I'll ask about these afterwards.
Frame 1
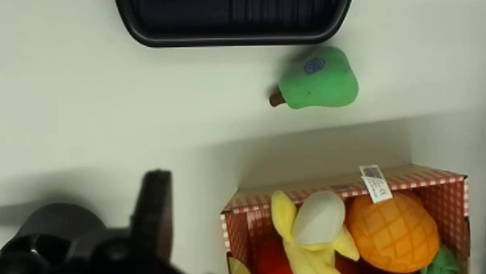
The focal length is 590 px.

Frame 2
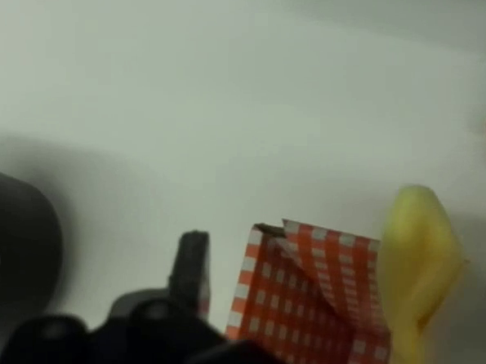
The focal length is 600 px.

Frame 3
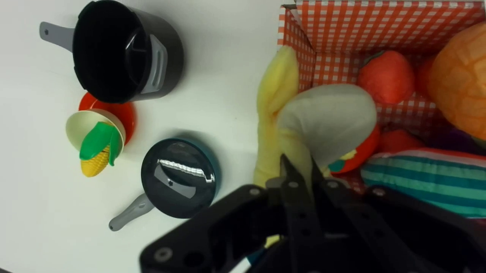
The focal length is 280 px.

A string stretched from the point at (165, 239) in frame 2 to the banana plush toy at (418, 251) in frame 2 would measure 7 inches.
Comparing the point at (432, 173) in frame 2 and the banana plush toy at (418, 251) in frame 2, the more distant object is the point at (432, 173) in frame 2.
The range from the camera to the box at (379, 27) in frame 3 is 10 inches.
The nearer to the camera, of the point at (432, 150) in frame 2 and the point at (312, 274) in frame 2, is the point at (312, 274) in frame 2.
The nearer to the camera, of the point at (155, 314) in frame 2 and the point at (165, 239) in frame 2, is the point at (155, 314) in frame 2.
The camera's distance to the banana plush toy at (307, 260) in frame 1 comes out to 25 inches.
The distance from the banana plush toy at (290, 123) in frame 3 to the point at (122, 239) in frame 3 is 17 inches.
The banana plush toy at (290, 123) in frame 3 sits 6 inches from the camera.
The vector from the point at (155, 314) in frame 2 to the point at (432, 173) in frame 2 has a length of 9 inches.
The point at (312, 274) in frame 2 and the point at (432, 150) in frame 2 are 5 inches apart.
